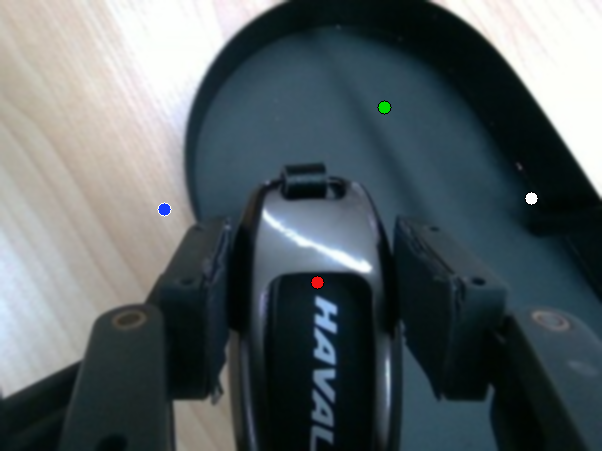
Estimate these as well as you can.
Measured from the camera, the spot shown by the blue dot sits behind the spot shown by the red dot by 10.0 centimetres.
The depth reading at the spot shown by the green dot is 20.6 centimetres.
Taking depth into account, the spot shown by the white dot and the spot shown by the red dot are 17.4 centimetres apart.
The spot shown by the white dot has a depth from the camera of 21.3 centimetres.
